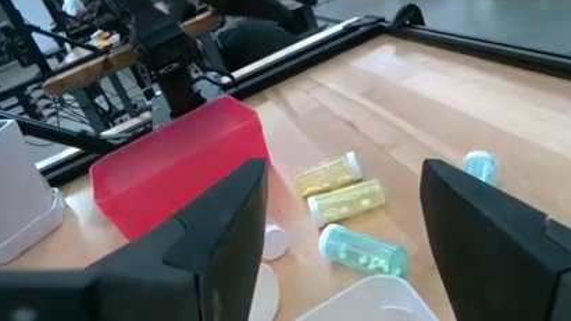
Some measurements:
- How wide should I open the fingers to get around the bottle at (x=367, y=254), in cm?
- 2.3 cm
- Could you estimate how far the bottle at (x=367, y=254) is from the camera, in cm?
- I'd say 30.5 cm.
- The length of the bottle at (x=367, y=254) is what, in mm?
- I make the bottle at (x=367, y=254) about 67 mm.
